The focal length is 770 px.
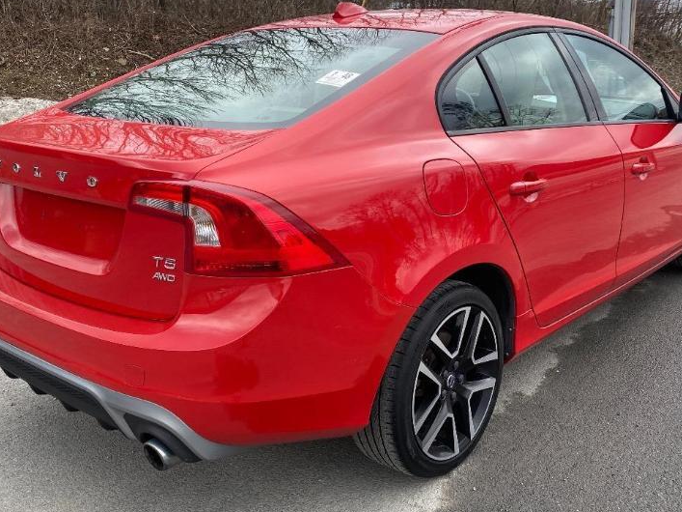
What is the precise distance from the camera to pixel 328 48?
2982 millimetres

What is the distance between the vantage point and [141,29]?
11.2 m

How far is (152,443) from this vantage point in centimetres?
220

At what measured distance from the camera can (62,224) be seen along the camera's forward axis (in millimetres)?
2396

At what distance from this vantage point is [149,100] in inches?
110

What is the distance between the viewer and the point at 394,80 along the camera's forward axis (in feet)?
8.58

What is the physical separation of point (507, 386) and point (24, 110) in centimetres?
644

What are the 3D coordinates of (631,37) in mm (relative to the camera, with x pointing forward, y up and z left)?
(9479, 2701, -3593)

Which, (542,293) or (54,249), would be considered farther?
(542,293)

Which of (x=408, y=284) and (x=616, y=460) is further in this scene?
(x=616, y=460)

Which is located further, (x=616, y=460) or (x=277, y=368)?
(x=616, y=460)

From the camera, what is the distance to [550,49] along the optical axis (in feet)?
11.1

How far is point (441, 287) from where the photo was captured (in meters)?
2.53

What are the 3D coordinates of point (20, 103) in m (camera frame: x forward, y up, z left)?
(8.20, 1.59, 3.35)

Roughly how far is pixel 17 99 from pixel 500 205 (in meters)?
7.29

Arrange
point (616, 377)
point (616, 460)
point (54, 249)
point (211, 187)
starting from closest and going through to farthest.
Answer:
point (211, 187) < point (54, 249) < point (616, 460) < point (616, 377)

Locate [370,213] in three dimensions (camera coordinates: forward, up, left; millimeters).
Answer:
(2256, 123, -88)

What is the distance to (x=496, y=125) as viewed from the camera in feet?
9.45

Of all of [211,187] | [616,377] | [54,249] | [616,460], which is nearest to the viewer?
[211,187]

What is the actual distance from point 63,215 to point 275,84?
0.86m

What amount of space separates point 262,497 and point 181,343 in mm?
859

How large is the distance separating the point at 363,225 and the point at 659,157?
2.21 m

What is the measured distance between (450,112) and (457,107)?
5cm
